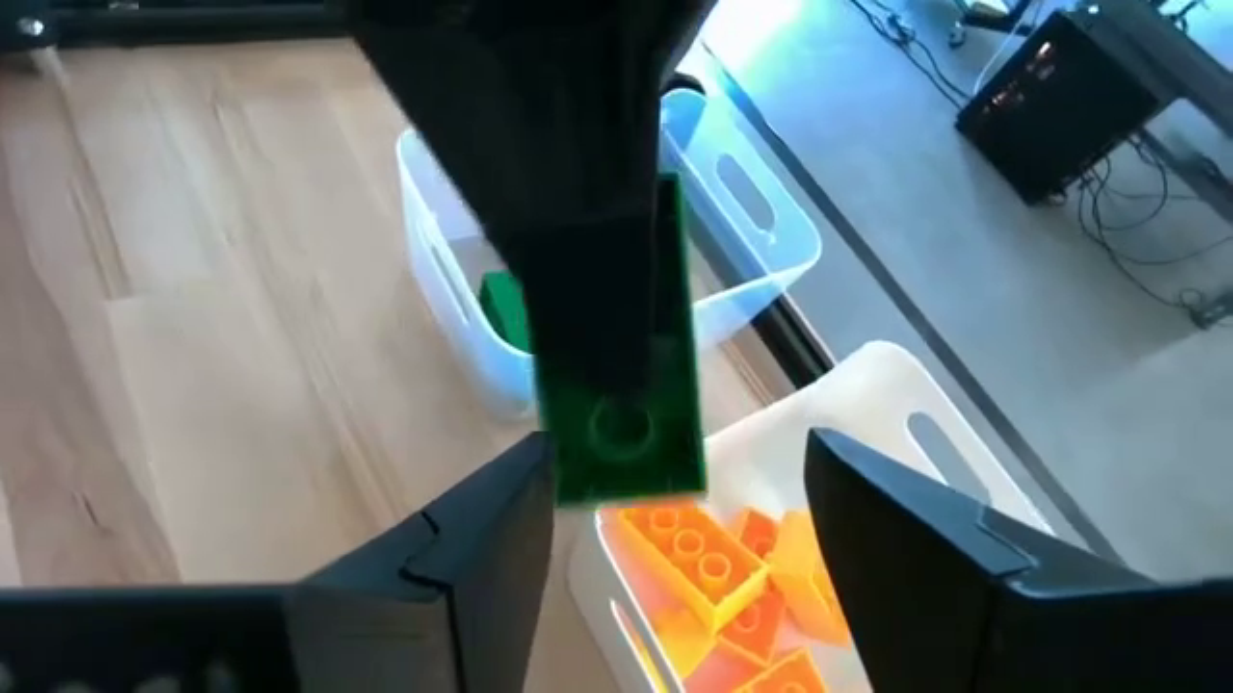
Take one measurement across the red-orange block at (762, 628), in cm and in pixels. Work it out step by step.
Real size ~ 2.9 cm
Endpoints: (737, 654), (784, 606)
Apparent size = sqrt((784 - 737)**2 + (654 - 606)**2) = 67 px
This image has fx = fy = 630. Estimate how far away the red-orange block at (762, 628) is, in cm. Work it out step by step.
Depth = focal length * real size / apparent size = 630 * 2.9 / 67 = 27.3 cm
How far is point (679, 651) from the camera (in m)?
0.252
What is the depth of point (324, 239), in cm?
33.9
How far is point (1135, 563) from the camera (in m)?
1.558
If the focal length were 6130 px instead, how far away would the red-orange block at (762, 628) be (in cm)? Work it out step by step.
Depth = focal length * real size / apparent size = 6130 * 2.9 / 67 = 265.3 cm
